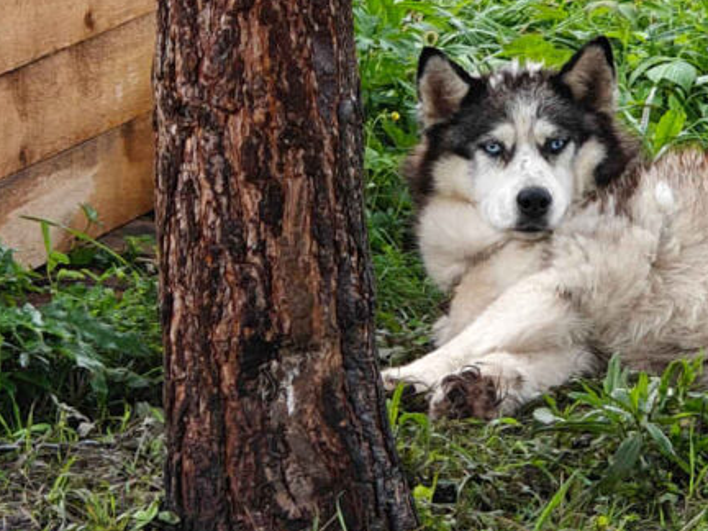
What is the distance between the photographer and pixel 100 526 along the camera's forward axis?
6.36 meters

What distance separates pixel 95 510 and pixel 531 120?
8.87 ft

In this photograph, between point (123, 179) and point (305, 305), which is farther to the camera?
point (123, 179)

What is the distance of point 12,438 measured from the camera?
7.35m

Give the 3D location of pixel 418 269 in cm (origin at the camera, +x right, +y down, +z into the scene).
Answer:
(18, 1, 968)

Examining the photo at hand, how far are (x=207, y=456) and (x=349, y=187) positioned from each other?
22.3 inches

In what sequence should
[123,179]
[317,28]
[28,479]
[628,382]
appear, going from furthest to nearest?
[123,179] → [628,382] → [28,479] → [317,28]

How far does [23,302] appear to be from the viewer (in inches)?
340

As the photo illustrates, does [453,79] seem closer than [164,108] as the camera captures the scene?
No

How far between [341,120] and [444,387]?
77.9 inches

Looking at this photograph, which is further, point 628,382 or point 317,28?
point 628,382

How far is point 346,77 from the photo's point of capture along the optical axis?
586 cm

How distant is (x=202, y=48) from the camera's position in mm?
5726

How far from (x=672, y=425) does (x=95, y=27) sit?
2650 millimetres

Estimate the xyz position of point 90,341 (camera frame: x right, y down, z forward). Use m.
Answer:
(-0.61, 0.18, 7.93)

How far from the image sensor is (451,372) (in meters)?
7.97

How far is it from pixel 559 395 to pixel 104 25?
1.89 meters

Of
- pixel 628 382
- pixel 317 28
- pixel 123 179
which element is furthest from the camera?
pixel 123 179

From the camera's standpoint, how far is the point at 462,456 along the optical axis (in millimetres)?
7144

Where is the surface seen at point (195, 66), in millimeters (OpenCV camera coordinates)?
(-266, -336, 5751)

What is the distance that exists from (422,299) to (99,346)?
65.9 inches

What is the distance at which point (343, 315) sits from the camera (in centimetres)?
594

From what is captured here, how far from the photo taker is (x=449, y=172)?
899cm
